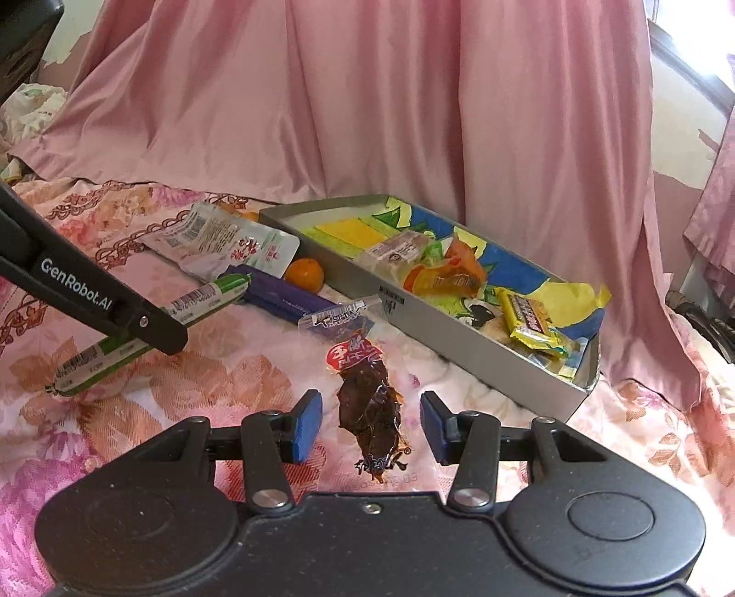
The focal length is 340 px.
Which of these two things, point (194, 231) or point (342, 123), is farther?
point (342, 123)

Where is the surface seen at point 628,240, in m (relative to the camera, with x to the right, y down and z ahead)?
(0.334, -0.099, 0.345)

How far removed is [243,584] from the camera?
1.41 inches

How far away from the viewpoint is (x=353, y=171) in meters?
0.495

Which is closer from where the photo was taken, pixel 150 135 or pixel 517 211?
pixel 517 211

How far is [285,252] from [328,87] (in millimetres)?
298

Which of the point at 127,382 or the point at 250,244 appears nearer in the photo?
the point at 127,382

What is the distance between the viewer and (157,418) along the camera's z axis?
0.510 feet

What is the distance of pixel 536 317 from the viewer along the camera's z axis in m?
0.277

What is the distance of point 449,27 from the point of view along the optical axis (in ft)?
1.267

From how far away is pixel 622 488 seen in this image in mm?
50

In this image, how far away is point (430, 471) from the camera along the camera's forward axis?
176mm

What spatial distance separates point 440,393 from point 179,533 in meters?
0.203

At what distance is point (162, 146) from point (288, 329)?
0.503 m

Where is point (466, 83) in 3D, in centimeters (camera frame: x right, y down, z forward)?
(12.6, -31.1, 36.6)

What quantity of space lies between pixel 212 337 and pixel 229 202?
10.56 inches

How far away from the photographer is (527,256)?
446 millimetres

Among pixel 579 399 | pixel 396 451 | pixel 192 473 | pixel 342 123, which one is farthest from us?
pixel 342 123

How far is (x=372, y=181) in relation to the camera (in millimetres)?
504

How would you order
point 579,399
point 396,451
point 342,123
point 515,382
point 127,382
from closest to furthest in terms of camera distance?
point 396,451, point 127,382, point 579,399, point 515,382, point 342,123

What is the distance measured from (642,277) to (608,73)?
28.6cm

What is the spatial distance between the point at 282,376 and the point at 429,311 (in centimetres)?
11.5

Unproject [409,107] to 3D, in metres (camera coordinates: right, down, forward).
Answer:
(0.059, -0.316, 0.445)
